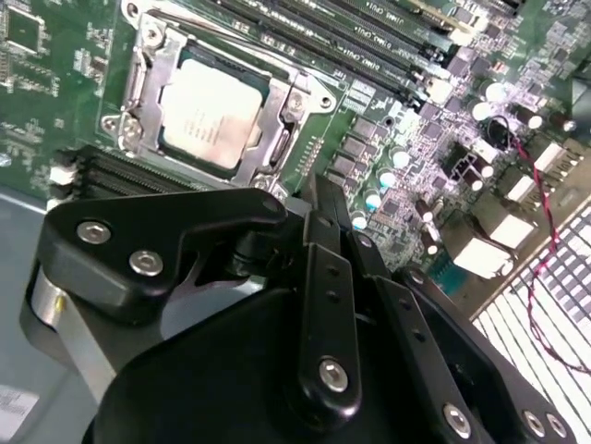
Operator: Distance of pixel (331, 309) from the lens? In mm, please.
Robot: Depth: 80mm.
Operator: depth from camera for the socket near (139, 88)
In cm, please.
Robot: 17.2cm from the camera.
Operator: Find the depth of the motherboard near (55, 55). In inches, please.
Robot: About 6.8in.
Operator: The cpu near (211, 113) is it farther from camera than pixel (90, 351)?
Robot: Yep
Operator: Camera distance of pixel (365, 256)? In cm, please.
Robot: The depth is 11.8cm.
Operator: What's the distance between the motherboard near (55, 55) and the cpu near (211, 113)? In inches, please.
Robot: Somewhere around 3.1in.
